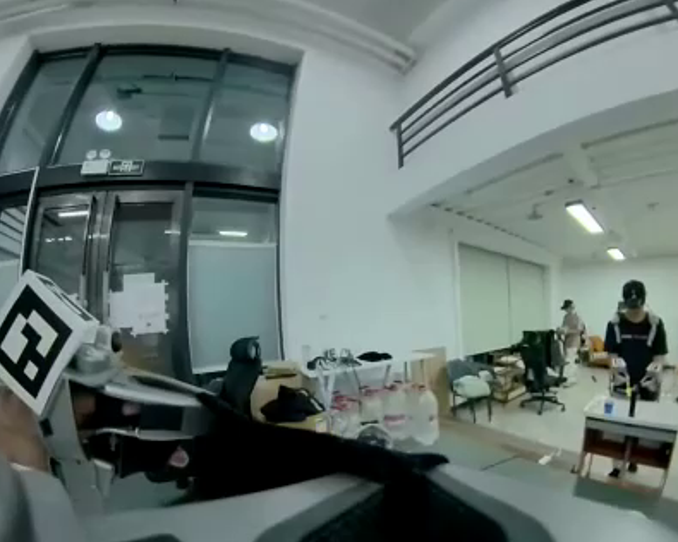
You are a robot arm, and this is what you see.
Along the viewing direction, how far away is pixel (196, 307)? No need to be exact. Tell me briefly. The distance from the camera to pixel (196, 307) is 245cm.
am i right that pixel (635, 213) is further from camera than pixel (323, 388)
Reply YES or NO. YES
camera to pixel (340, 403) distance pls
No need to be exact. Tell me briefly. From where the picture was taken, pixel (340, 403) is about 177cm away.
